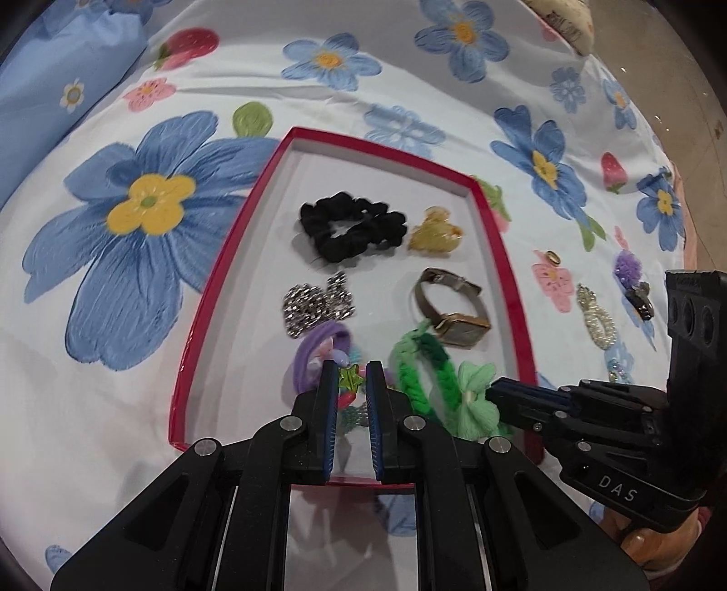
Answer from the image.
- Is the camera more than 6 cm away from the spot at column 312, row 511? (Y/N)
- Y.
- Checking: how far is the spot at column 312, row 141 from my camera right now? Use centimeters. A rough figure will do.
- I'd estimate 25 cm.
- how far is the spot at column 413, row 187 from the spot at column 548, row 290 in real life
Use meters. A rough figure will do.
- Looks like 0.18 m.
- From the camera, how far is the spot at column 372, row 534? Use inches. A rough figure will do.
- It's about 4 in away.
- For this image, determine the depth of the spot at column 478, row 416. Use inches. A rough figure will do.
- Estimated at 5 in.
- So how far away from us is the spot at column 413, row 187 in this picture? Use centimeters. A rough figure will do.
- I'd estimate 27 cm.
